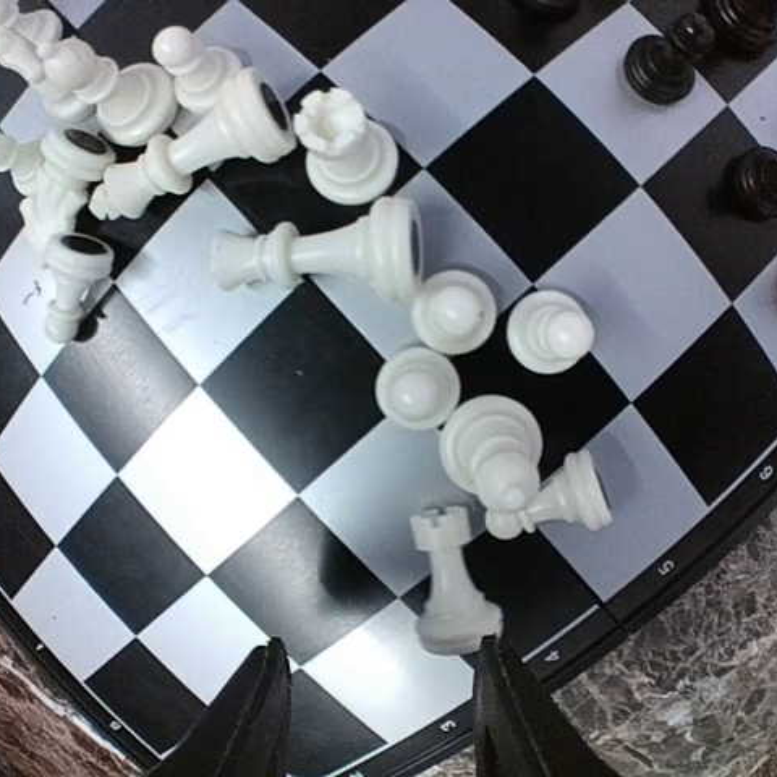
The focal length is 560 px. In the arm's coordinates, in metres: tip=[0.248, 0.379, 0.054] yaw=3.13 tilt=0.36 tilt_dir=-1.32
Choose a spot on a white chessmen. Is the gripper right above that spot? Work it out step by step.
White chessmen: pixel (457, 619)
Where the gripper would land: (392, 613)
Offset right in the picture ≈ 0.014 m
Offset up in the picture ≈ 0.006 m
Picture right, in the arm's axes = (cos(yaw), sin(yaw)) = (cos(3.13), sin(3.13)) = (-1.000, 0.012)
Picture up, in the arm's axes = (-sin(yaw), cos(yaw)) = (-0.012, -1.000)
Move = offset right * picture right + offset up * picture up = 0.014 * (-1.000, 0.012) + 0.006 * (-0.012, -1.000) = (-0.014, -0.006) m
Target = tip + move = (0.248, 0.379) + (-0.014, -0.006) = (0.234, 0.373) m
Length of the move = sqrt((-0.014)^2 + (-0.006)^2) = 0.015 m
Lined up (within 0.02 m)? 0.015 < 0.02, so yes
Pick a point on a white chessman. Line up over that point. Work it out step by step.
White chessman: pixel (573, 497)
Where the gripper would land: (392, 613)
Offset right in the picture ≈ 0.038 m
Offset up in the picture ≈ 0.029 m
Picture right, in the arm's axes = (cos(yaw), sin(yaw)) = (cos(3.13), sin(3.13)) = (-1.000, 0.012)
Picture up, in the arm's axes = (-sin(yaw), cos(yaw)) = (-0.012, -1.000)
Move = offset right * picture right + offset up * picture up = 0.038 * (-1.000, 0.012) + 0.029 * (-0.012, -1.000) = (-0.038, -0.029) m
Target = tip + move = (0.248, 0.379) + (-0.038, -0.029) = (0.210, 0.350) m
Length of the move = sqrt((-0.038)^2 + (-0.029)^2) = 0.048 m
Lined up before the move (within 0.02 m)? 0.048 >= 0.02, so no
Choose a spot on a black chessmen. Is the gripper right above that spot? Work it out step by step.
Black chessmen: pixel (659, 63)
Where the gripper would land: (392, 613)
Offset right in the picture ≈ 0.055 m
Offset up in the picture ≈ 0.117 m
Picture right, in the arm's axes = (cos(yaw), sin(yaw)) = (cos(3.13), sin(3.13)) = (-1.000, 0.012)
Picture up, in the arm's axes = (-sin(yaw), cos(yaw)) = (-0.012, -1.000)
Move = offset right * picture right + offset up * picture up = 0.055 * (-1.000, 0.012) + 0.117 * (-0.012, -1.000) = (-0.056, -0.116) m
Target = tip + move = (0.248, 0.379) + (-0.056, -0.116) = (0.192, 0.263) m
Length of the move = sqrt((-0.056)^2 + (-0.116)^2) = 0.129 m
Lined up (within 0.02 m)? 0.129 >= 0.02, so no
